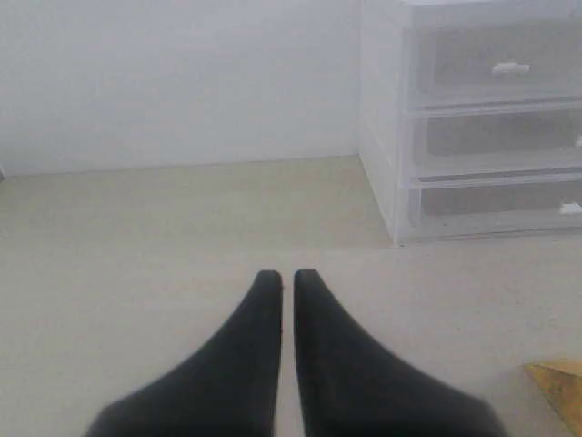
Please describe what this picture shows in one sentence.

The picture shows a pale, mostly empty surface with a white drawer unit at the upper right, a brownish-yellow object at the lower right edge, and two dark gripper fingers in the foreground.

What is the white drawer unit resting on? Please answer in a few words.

On the pale flat surface.

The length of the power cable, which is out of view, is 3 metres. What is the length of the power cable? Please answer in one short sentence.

The power cable is 3 metres long.

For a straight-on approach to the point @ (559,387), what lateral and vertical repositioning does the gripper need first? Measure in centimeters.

right: 18.3 cm, down: 15.7 cm

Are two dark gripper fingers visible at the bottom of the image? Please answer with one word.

Yes

